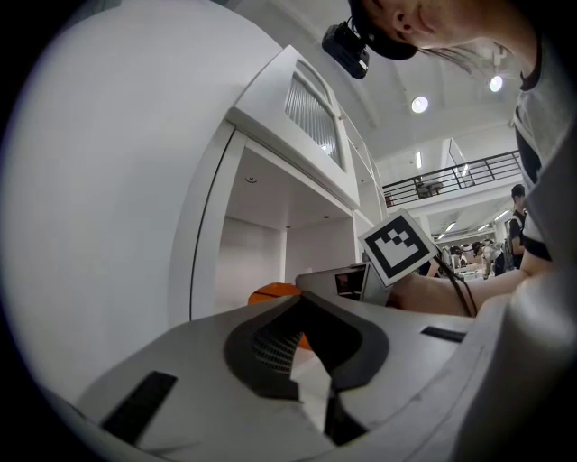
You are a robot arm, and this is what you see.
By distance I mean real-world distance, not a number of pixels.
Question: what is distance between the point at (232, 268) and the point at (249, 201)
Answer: ~165 millimetres

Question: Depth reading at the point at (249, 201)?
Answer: ~235 millimetres

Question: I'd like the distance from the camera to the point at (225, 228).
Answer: ~297 millimetres

